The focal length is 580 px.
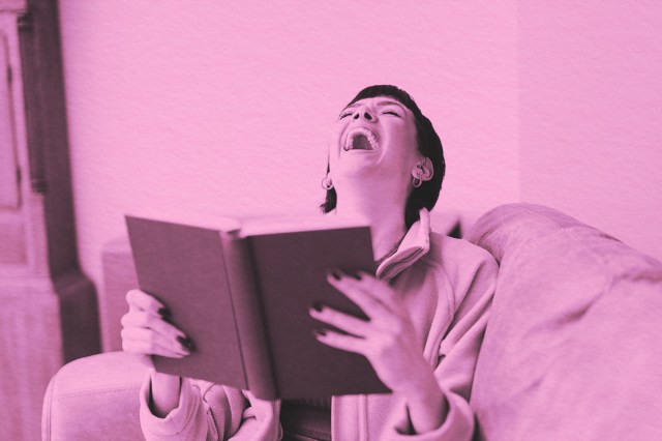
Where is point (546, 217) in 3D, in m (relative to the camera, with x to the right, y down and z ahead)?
(0.36, 0.00, 0.95)

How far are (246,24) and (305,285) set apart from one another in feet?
5.22

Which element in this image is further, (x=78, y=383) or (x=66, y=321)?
(x=66, y=321)

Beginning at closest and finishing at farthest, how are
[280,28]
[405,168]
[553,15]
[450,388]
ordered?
1. [450,388]
2. [405,168]
3. [553,15]
4. [280,28]

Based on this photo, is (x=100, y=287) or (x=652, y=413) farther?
(x=100, y=287)

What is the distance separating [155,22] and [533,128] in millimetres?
1408

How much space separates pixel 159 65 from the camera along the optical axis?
7.00 feet

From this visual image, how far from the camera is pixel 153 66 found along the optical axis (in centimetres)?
214

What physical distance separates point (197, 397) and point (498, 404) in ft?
1.53

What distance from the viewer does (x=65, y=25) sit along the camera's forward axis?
220 cm

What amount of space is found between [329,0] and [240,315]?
1.51m

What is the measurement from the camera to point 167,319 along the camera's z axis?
0.77 m

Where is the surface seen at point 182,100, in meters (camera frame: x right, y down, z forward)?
(-0.55, -0.44, 2.12)

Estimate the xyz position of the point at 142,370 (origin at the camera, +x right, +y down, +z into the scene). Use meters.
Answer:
(-0.42, 0.33, 1.29)

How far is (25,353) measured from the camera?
1.98 metres

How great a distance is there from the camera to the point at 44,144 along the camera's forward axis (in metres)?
2.02

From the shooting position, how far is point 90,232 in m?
2.31

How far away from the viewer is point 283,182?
2057 mm

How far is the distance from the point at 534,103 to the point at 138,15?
4.80 ft

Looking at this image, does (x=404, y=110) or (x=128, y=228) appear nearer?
(x=128, y=228)

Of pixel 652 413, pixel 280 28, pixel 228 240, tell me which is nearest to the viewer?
pixel 652 413

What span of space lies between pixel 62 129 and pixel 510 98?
1.66 m

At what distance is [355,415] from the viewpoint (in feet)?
2.97
